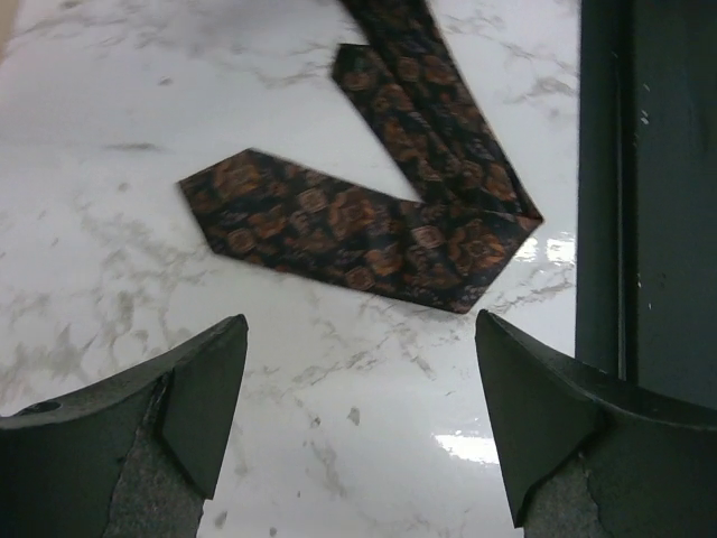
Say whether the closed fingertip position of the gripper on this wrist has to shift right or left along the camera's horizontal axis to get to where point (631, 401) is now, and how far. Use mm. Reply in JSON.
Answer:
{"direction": "right", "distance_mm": 49}

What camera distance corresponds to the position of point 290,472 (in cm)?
27.5

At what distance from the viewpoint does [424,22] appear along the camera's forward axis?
31.4cm

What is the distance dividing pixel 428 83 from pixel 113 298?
260 mm

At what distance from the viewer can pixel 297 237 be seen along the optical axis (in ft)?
0.971

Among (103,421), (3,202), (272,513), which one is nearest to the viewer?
(103,421)

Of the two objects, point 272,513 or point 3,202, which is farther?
point 3,202

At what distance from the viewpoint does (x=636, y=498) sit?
6.3 centimetres

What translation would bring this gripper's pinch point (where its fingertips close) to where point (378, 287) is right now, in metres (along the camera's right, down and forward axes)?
(0.010, -0.008, 0.139)

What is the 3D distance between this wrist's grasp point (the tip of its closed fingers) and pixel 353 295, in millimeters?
144

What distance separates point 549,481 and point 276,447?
22.0 centimetres

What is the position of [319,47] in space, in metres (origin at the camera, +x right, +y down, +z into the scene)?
(-0.033, -0.165, 0.323)

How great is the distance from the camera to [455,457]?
0.904 ft

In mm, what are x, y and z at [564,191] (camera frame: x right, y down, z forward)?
(138, -55, 303)

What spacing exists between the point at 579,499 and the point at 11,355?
0.346 m

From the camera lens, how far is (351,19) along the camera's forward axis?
12.81 inches

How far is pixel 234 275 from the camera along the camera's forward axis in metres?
0.296

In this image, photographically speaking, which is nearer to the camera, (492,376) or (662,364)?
(492,376)

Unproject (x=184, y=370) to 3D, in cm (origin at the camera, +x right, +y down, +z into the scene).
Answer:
(-4.0, 2.2, 9.8)

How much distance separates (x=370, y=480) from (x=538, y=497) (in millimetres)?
197

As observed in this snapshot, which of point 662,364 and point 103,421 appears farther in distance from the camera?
point 662,364

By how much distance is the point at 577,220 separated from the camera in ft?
0.986

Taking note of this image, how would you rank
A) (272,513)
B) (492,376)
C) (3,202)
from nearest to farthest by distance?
(492,376)
(272,513)
(3,202)

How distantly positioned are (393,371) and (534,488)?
187mm

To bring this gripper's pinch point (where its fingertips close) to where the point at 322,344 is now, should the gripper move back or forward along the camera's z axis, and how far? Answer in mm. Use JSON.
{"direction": "forward", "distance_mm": 139}

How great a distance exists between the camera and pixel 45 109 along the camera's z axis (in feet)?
1.044
